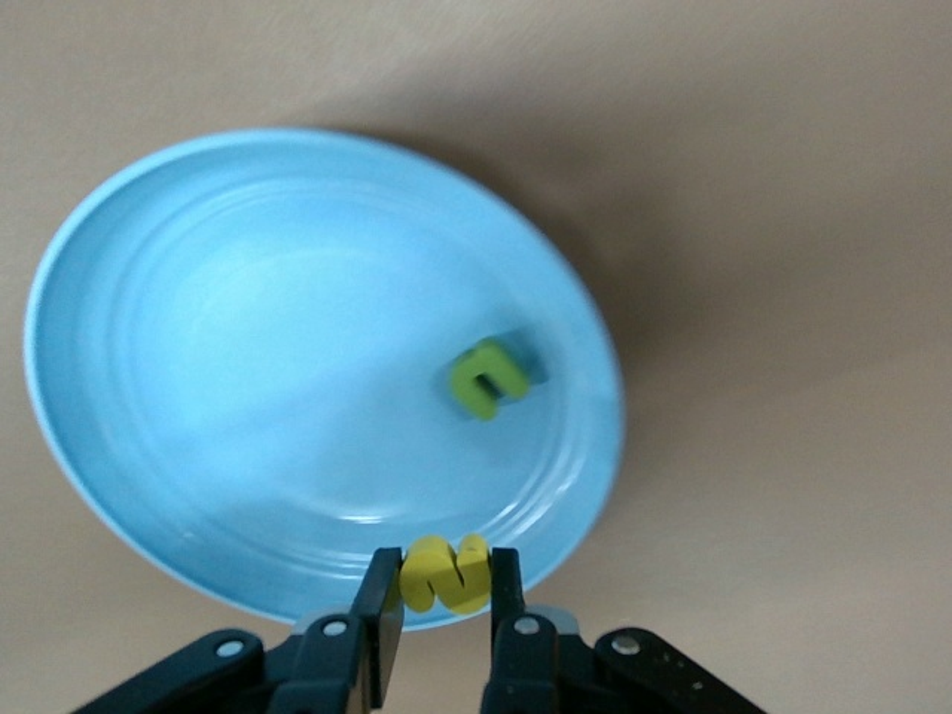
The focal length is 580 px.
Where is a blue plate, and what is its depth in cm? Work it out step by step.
Location: (223, 374)
Edges: (36, 412), (603, 326)
Span in pixels = √((603 - 36)² + (412 - 326)²) = 573 px
Physical span ≈ 18.9 cm
Distance = focal length × physical span / span in pixels = 580 × 18.9 / 573 = 19.1 cm
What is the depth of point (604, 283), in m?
0.20
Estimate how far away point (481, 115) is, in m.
0.17
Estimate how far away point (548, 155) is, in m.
0.18
